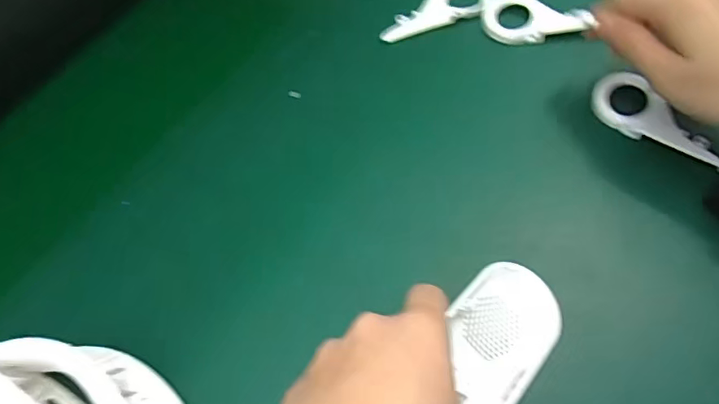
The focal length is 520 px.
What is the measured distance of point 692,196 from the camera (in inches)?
12.21

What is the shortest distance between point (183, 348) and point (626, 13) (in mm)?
350

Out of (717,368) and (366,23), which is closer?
(717,368)

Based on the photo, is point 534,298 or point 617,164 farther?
point 617,164

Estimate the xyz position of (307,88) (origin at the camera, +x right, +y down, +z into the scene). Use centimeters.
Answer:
(-3.9, -8.6, 39.4)

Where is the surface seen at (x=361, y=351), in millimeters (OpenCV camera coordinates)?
(1, 58, 199)

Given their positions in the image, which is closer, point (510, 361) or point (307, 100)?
point (510, 361)

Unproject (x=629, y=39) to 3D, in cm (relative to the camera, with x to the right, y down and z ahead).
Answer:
(15.9, -9.6, 29.5)

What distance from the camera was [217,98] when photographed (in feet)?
1.314

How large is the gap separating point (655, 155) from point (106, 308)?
0.376 metres

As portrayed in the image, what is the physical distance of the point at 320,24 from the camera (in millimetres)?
414

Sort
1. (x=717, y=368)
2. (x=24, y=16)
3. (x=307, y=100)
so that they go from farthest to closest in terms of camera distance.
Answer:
(x=24, y=16) > (x=307, y=100) > (x=717, y=368)

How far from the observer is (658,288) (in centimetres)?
30.5

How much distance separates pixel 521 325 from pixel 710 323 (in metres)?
0.110

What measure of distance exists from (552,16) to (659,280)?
204 mm

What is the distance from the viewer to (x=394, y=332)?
20.5cm

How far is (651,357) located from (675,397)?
0.084ft

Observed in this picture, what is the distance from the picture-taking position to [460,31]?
39.7cm

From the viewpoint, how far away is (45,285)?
1.150 ft

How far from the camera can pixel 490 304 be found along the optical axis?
0.929ft

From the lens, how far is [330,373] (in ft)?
0.641

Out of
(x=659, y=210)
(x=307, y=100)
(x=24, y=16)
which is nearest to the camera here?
(x=659, y=210)

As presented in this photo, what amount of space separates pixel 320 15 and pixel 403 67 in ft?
0.267
